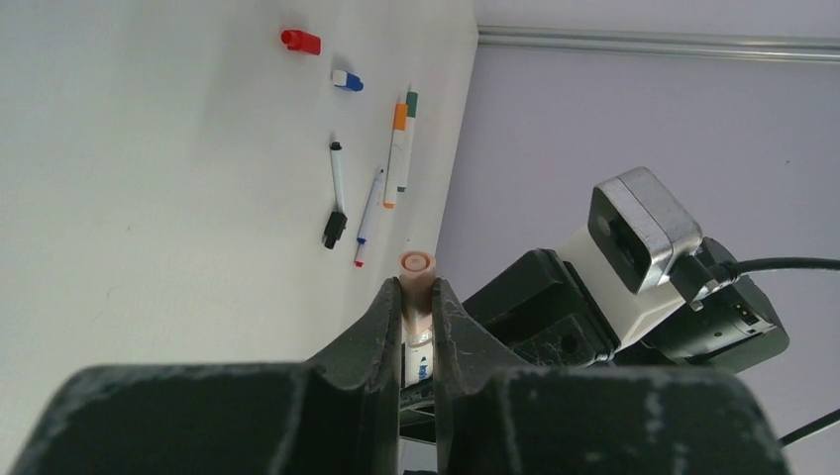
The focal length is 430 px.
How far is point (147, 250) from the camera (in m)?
0.215
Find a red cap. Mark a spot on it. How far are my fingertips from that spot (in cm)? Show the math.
Where the fingertips would meet: at (417, 289), depth ≈ 14.9 cm
Red cap: at (301, 42), depth ≈ 28.7 cm
Forward = object depth - fingertip depth = 28.7 - 14.9 = 13.8 cm
Right of the fingertips ≈ -8.0 cm
Down from the fingertips ≈ -15.2 cm
Total distance = √(forward² + right² + down²) = √(13.8² + (-8.0)² + (-15.2)²) = 22.0 cm
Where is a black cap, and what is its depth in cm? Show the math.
Pixel: (337, 223)
Opposite edges: (327, 248), (341, 213)
Apparent size = √((341 - 327)² + (248 - 213)²) = 38 px
Physical size ≈ 3.4 cm
Distance = focal length · physical size / apparent size = 430 · 3.4 / 38 = 38.5 cm
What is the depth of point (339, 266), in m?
0.426
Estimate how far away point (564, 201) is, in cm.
79.2
